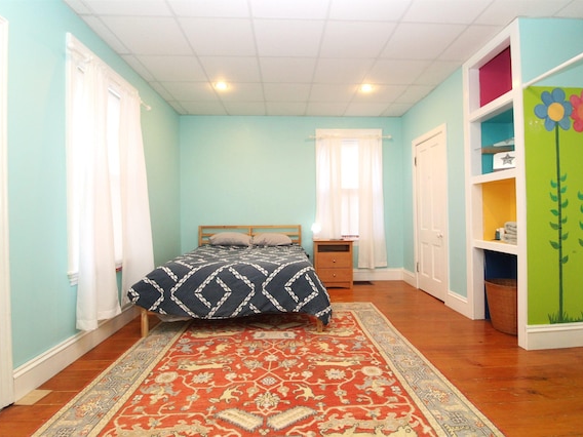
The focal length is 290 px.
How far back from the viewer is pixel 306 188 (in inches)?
183

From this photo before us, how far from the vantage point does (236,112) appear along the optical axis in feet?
14.5

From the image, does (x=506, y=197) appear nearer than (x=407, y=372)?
No

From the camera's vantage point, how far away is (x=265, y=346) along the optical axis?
237 centimetres

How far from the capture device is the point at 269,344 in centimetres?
240

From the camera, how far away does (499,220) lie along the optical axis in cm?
289

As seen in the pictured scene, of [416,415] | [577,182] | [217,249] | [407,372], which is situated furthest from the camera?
[217,249]

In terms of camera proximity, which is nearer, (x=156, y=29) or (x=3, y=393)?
(x=3, y=393)

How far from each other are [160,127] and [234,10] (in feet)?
6.94

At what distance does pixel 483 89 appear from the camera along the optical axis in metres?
2.87

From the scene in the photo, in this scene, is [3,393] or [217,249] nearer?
[3,393]

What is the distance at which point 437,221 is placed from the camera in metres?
3.65

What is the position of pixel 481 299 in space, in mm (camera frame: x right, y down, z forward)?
(1910, 808, 2909)

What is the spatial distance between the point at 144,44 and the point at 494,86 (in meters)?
3.30

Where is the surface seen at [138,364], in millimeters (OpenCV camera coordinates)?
(-1084, 1035, 2098)

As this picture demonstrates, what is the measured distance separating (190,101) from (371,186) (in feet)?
9.42

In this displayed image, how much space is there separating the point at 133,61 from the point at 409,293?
164 inches

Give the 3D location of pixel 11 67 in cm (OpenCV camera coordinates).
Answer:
(-161, -87, 172)

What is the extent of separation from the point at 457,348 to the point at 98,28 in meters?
3.89

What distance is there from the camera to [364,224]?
4.53 m

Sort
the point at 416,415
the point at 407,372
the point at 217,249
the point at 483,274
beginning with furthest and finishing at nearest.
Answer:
the point at 217,249
the point at 483,274
the point at 407,372
the point at 416,415

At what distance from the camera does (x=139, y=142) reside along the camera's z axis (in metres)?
2.93

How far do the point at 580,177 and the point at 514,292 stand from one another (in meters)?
1.04
